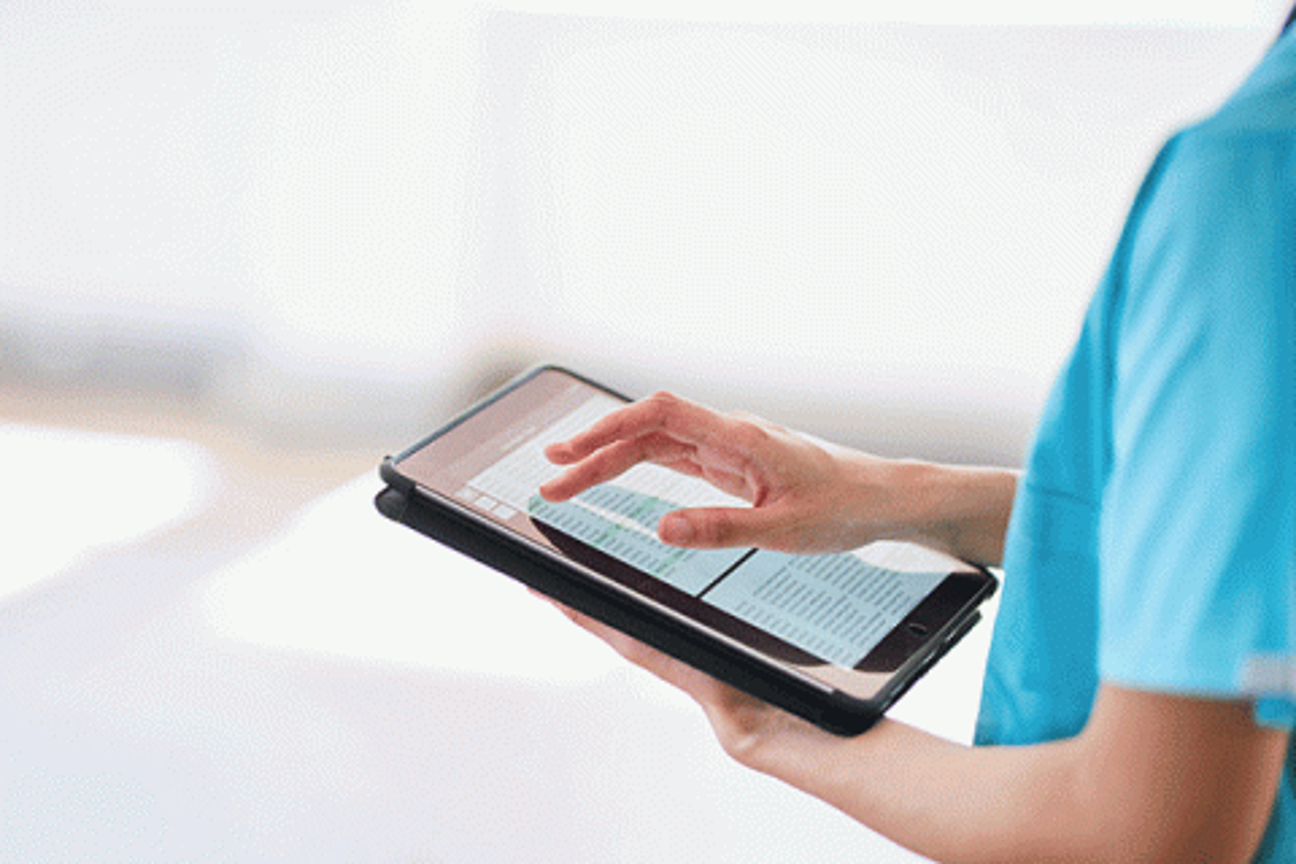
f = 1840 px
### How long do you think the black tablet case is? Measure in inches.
8.9 inches

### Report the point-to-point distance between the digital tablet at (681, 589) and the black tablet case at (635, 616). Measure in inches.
0.9 inches

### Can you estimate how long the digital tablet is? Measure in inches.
9.8 inches

